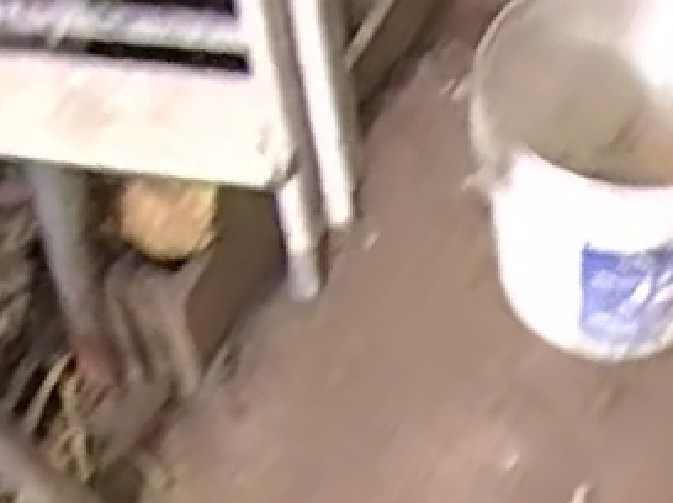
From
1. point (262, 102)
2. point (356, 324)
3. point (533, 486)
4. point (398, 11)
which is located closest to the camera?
point (262, 102)

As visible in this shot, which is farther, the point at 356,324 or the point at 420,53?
the point at 420,53

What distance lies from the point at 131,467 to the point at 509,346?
42.9cm

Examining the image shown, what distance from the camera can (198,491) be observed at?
4.772 feet

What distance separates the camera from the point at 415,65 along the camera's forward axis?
1913 millimetres

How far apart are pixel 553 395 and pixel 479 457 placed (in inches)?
4.20

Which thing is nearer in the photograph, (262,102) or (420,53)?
(262,102)

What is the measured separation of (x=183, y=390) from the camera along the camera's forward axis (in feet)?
4.99

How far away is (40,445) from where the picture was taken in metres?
1.51

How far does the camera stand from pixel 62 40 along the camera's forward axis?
1.07 metres

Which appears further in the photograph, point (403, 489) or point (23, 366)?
point (23, 366)

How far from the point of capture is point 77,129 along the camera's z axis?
1.09 meters

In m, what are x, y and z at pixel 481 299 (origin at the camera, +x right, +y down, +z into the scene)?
(0.166, 0.055, 1.579)

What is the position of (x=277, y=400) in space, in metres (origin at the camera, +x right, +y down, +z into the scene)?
(-0.065, 0.164, 1.519)

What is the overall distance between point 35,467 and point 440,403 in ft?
1.46

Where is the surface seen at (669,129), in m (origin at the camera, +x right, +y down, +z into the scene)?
(0.372, -0.136, 1.540)

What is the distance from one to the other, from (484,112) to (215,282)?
1.138 feet

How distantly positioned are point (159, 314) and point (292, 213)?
45.0 cm

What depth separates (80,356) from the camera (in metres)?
1.58

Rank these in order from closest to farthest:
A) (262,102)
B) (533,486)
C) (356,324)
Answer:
(262,102), (533,486), (356,324)

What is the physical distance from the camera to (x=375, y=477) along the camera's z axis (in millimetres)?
1467

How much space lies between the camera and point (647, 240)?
1342 mm

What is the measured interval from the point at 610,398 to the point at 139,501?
507 millimetres
